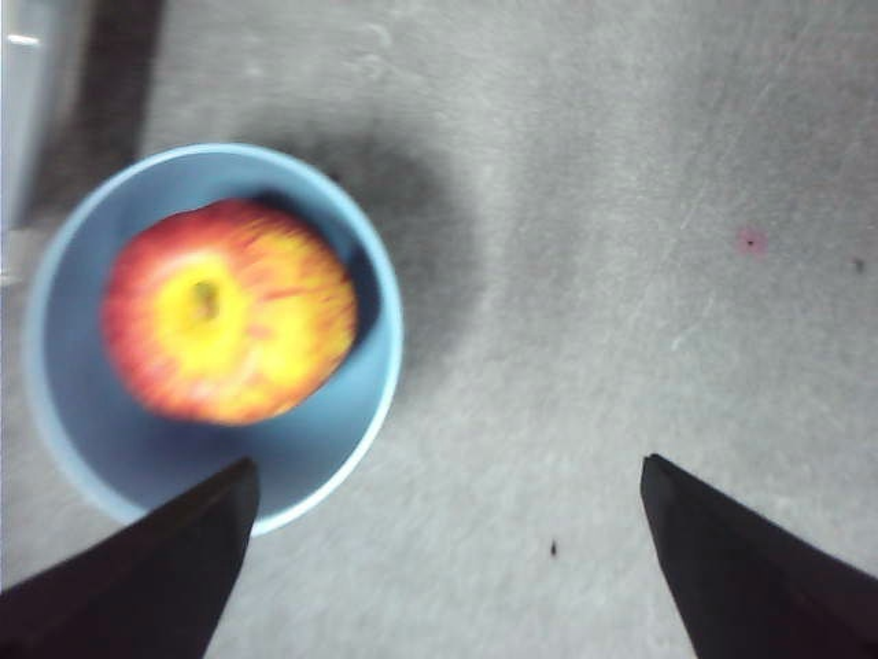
### Would a small move of the gripper to the camera's right take it farther from the apple?
yes

### In the camera's view, would moving the gripper a little to the right bring it sideways nearer to the apple?
no

